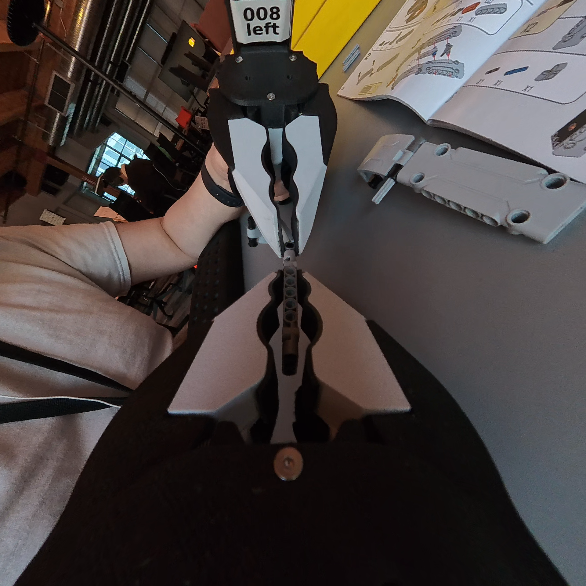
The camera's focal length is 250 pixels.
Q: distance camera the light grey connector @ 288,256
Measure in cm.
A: It's about 14.9 cm away.
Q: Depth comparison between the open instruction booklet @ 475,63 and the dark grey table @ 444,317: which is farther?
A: The open instruction booklet, I'd say.
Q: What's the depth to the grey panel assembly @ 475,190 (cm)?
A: The depth is 10.8 cm.
